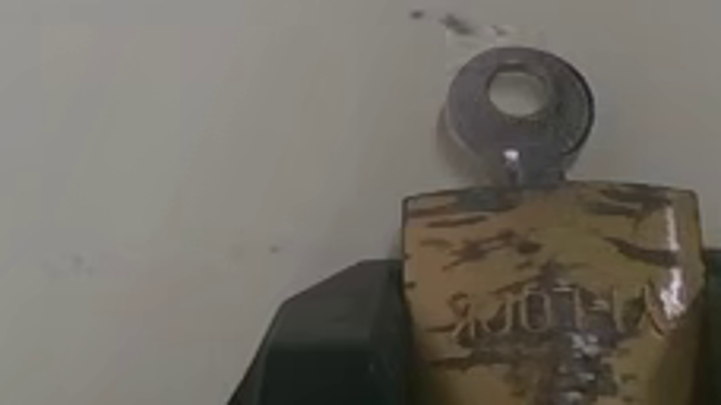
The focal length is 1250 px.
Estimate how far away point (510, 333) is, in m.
0.091
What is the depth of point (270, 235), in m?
0.110
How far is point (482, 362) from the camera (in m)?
0.091
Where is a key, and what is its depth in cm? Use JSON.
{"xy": [517, 109], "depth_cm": 11.2}
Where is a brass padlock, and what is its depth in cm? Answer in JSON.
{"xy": [551, 317], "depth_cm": 9.2}
